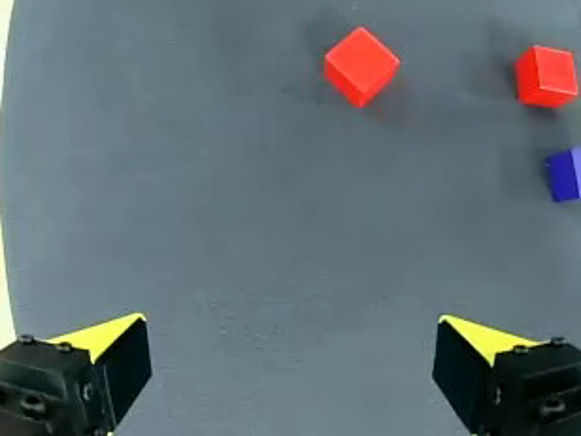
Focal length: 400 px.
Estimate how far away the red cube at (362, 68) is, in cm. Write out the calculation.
Actual span ≈ 3.4 cm
Edge pixels: (338, 44), (381, 87)
Span in the image = √((381 − 338)² + (87 − 44)²) = 61 px
Distance = focal length × actual span ÷ span in the image = 400 × 3.4 ÷ 61 = 22.3 cm
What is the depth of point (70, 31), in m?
0.260
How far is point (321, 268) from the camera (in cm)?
22.2
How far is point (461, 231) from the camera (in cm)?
21.9
